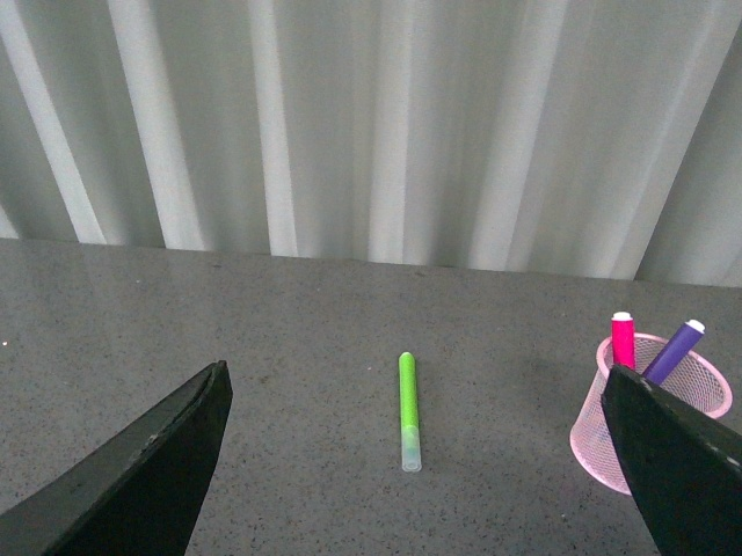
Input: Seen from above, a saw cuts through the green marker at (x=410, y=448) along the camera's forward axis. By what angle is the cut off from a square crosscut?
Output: approx. 88°
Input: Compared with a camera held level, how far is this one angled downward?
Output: approx. 31°
